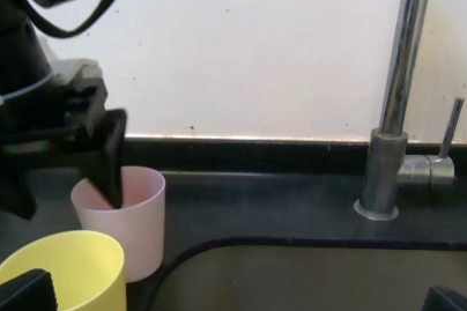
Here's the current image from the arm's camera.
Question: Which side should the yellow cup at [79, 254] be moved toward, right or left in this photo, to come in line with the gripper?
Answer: Right

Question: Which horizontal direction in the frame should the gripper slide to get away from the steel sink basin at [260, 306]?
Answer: Left

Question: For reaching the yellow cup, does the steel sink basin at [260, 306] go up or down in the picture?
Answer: Up

